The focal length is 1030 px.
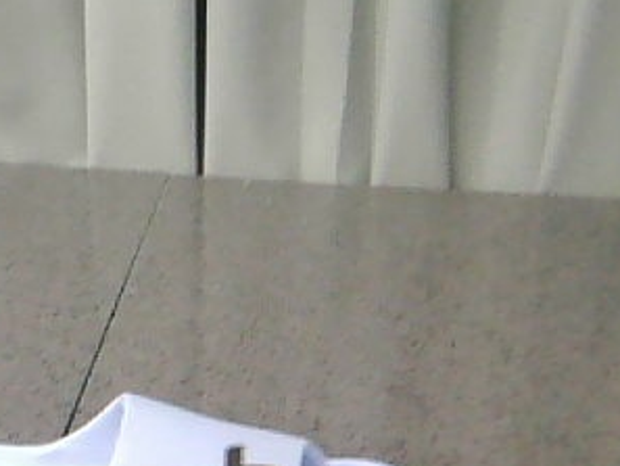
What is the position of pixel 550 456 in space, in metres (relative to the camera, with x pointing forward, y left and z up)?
(0.492, -0.111, -0.104)

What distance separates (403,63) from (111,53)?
0.21 m

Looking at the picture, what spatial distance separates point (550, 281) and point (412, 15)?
0.20 metres

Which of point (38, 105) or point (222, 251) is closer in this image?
point (222, 251)

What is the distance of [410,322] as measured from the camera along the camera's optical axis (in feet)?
1.97

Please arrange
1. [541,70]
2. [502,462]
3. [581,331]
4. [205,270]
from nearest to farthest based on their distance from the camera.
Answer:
[502,462]
[581,331]
[205,270]
[541,70]

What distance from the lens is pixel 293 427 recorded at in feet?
1.62

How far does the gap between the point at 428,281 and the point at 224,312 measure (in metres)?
0.14

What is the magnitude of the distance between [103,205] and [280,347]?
226mm

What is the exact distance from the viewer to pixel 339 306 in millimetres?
612

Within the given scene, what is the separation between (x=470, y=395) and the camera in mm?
534

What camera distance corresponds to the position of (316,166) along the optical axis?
2.591 feet

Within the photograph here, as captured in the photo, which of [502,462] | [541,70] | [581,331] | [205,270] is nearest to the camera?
[502,462]

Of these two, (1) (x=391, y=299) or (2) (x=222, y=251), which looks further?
(2) (x=222, y=251)

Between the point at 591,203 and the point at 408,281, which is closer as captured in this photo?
the point at 408,281

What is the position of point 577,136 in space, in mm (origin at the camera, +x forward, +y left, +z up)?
(769, -190, 68)

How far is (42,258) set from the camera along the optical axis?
2.113 ft

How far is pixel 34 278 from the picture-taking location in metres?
0.62

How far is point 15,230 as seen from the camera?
681 mm

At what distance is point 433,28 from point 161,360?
1.066 ft

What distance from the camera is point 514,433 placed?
1.660 ft

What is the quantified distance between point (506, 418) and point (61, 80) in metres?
0.44

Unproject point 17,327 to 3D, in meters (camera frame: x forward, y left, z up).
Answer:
(0.565, 0.164, -0.053)
